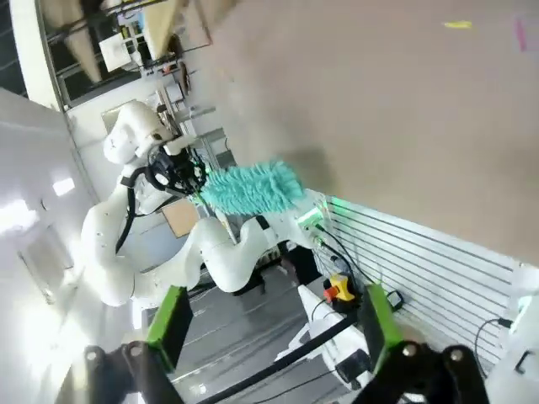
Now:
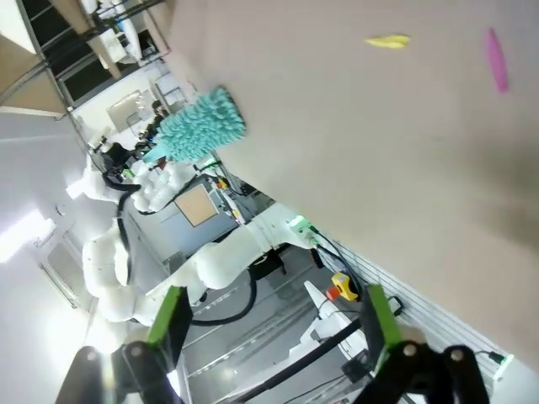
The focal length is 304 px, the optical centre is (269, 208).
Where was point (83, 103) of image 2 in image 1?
[80, 104]
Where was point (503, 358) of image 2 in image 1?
[512, 321]
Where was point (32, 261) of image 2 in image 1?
[12, 249]
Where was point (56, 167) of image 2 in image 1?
[46, 162]
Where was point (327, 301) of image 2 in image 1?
[322, 303]
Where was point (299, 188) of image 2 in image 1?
[337, 161]
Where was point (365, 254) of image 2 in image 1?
[399, 212]
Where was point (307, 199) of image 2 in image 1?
[344, 170]
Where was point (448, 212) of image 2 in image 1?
[484, 143]
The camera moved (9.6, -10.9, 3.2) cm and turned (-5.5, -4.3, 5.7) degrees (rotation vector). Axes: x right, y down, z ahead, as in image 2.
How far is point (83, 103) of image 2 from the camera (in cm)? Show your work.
In image 1: (80, 104)
Lens distortion: too large to triangulate
Estimated depth ≈ 534.8 cm
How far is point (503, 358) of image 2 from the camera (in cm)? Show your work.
In image 1: (512, 321)
Lens distortion: too large to triangulate
Estimated depth ≈ 30.8 cm
